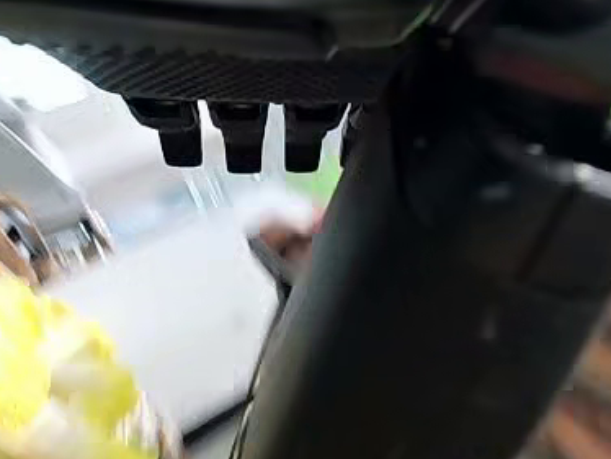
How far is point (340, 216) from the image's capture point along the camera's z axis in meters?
0.07

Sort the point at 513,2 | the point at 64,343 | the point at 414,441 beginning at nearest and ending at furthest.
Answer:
1. the point at 513,2
2. the point at 414,441
3. the point at 64,343

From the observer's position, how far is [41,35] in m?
0.06

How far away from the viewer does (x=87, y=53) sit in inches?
2.62

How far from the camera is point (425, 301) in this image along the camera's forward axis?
0.06 metres

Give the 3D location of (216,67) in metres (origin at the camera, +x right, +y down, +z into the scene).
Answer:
(-0.013, -0.024, 0.073)

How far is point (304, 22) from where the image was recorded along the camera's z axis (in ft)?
0.17

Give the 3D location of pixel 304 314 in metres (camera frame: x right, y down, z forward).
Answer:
(0.000, 0.013, 0.074)

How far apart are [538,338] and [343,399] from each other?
1.05 inches

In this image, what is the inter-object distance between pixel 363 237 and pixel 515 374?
0.03m

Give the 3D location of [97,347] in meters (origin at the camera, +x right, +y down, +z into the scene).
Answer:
(-0.340, 0.191, 0.798)

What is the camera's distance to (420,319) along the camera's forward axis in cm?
6.1

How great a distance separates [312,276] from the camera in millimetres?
74

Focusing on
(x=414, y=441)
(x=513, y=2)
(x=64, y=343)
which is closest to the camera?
(x=513, y=2)

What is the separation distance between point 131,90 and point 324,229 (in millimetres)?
43

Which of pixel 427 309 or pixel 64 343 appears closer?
pixel 427 309

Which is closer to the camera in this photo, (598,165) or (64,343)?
(598,165)

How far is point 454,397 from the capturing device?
66mm

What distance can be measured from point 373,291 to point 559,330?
0.02 metres

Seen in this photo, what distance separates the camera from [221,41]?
57 millimetres

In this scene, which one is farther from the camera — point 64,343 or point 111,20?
point 64,343
